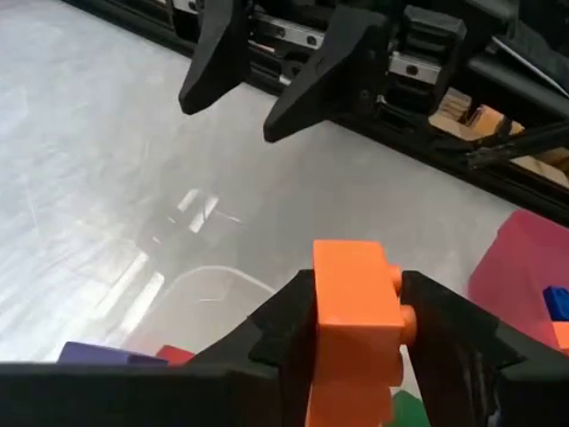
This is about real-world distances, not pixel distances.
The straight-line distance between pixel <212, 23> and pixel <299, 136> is 0.187 meters.
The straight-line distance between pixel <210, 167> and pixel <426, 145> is 0.243 meters.
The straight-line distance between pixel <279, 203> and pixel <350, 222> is 0.060 meters.
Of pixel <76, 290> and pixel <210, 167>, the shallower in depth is pixel <76, 290>.
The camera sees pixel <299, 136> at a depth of 0.383 meters.
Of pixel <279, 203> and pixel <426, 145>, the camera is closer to pixel <279, 203>.
